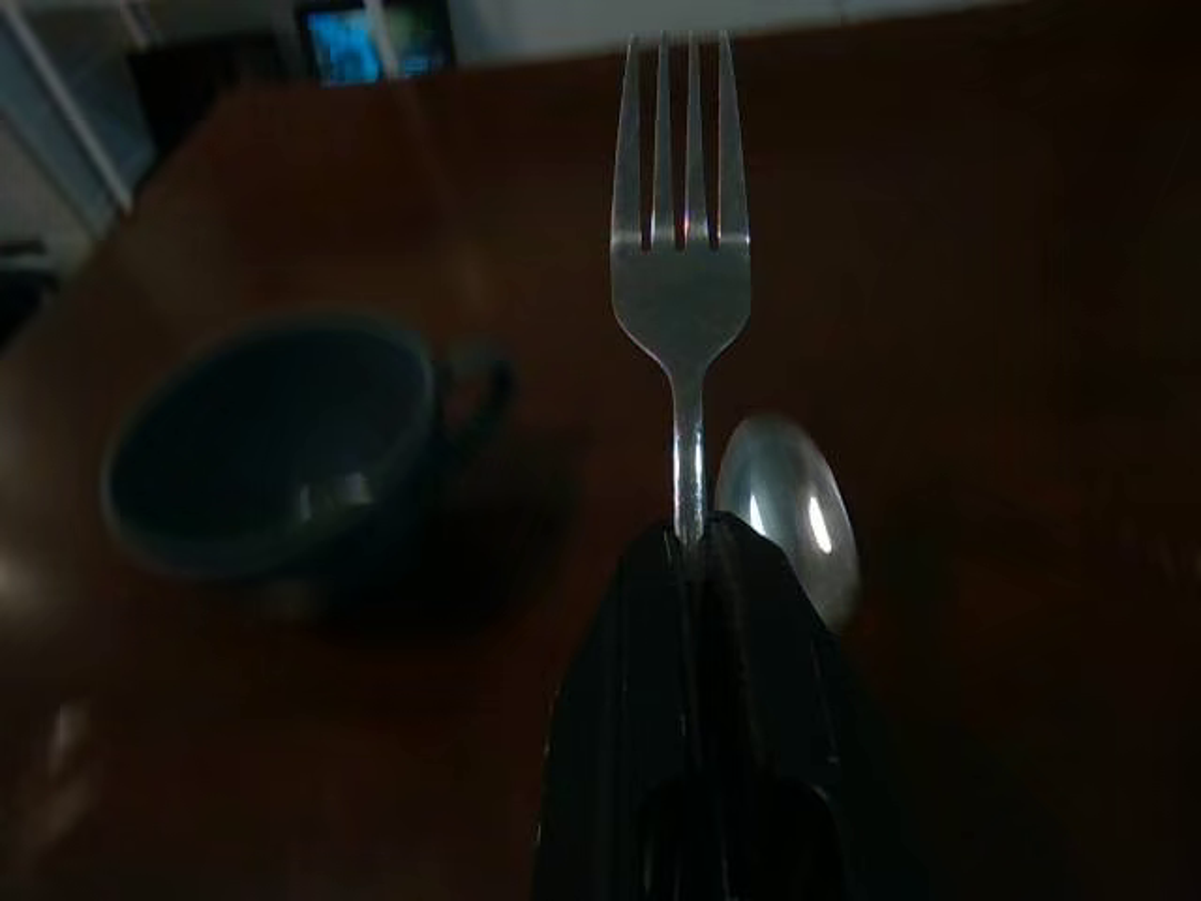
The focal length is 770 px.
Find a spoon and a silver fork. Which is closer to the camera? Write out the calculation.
Spoon: at (777, 483), depth ≈ 25.6 cm
Silver fork: at (682, 295), depth ≈ 12.5 cm
Comparison: 12.5 < 25.6
Answer: silver fork
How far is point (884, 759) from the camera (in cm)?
6.6
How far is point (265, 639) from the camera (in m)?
0.279
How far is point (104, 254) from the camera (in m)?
0.459
